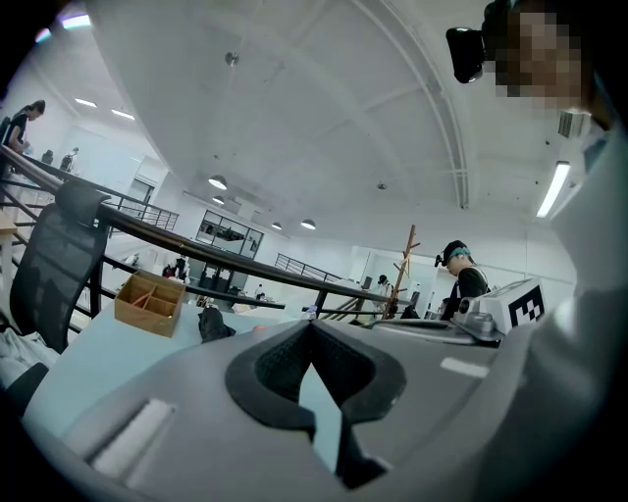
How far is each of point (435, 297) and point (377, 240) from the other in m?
2.805

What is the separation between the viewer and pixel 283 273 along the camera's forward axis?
876 millimetres

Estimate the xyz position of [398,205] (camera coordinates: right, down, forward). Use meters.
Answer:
(2.558, -1.264, 3.835)

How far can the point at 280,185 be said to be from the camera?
183.48 inches

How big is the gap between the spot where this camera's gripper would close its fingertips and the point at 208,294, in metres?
0.803

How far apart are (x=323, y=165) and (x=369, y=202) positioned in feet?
6.077

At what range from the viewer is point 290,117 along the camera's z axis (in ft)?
7.304

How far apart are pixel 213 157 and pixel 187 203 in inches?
103.16

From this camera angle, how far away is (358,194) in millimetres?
4023

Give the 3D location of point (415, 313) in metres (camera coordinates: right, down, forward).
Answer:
(1.266, 0.779, 1.487)

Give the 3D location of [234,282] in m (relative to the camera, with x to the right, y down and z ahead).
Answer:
(-3.627, 1.618, 6.499)

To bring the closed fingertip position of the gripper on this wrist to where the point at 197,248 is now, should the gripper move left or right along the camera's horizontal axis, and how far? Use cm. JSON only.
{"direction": "left", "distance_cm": 53.7}

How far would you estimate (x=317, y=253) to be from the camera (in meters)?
5.853

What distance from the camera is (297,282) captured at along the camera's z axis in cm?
93.7

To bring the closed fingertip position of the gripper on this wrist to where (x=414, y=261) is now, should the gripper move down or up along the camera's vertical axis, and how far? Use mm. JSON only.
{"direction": "down", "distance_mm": 352}

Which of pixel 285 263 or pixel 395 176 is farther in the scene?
pixel 285 263

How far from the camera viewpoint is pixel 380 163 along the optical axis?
274.4 centimetres

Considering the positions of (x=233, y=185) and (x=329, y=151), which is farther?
(x=233, y=185)

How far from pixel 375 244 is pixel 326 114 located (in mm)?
4044

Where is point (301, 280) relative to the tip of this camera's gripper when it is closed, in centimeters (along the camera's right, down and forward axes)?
(-6.5, 15.6, 84.1)

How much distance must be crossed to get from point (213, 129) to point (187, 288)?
398.9 centimetres

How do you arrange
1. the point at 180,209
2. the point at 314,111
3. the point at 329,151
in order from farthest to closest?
the point at 180,209, the point at 329,151, the point at 314,111

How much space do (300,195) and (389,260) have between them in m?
3.754

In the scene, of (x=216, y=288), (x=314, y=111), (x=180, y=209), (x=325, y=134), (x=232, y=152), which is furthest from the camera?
(x=216, y=288)

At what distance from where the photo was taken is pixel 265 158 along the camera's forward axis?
3527 millimetres

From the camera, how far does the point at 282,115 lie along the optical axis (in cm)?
220.1

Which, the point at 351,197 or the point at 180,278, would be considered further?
the point at 180,278
